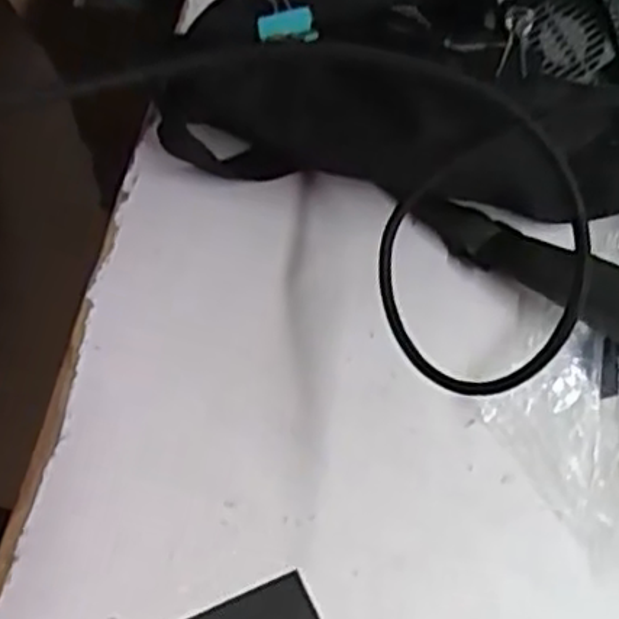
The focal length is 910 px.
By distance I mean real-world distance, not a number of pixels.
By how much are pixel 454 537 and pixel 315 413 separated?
0.277ft

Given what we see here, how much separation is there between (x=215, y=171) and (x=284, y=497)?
0.181m

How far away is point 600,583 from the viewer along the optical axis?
1.266 feet

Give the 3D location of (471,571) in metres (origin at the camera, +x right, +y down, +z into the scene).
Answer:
(0.070, 0.113, 0.389)

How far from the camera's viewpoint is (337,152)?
0.454 meters

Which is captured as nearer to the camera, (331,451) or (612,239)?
(331,451)

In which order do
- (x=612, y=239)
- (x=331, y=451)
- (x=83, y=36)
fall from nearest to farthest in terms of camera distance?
(x=331, y=451), (x=612, y=239), (x=83, y=36)

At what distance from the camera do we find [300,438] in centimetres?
42.2

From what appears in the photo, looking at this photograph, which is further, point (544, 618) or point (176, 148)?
point (176, 148)

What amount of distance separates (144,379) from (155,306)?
0.039 meters

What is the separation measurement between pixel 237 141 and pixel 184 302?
0.319ft

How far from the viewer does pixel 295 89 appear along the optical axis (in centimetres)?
42.7

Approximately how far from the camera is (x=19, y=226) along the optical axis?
136.6 cm

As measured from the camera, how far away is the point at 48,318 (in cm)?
137.8

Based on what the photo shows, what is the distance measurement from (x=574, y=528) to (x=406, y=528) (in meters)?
0.074

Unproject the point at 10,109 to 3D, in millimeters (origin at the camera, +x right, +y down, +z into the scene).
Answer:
(-433, -290, 1327)

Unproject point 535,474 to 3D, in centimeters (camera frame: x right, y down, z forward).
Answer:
(10.3, 7.5, 41.3)

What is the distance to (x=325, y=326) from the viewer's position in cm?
44.6

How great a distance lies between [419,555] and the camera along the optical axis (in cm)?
39.4

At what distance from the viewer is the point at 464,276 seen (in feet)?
1.527

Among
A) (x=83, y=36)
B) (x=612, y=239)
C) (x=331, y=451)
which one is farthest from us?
(x=83, y=36)

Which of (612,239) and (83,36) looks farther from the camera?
(83,36)

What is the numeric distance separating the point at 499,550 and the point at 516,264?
0.455ft
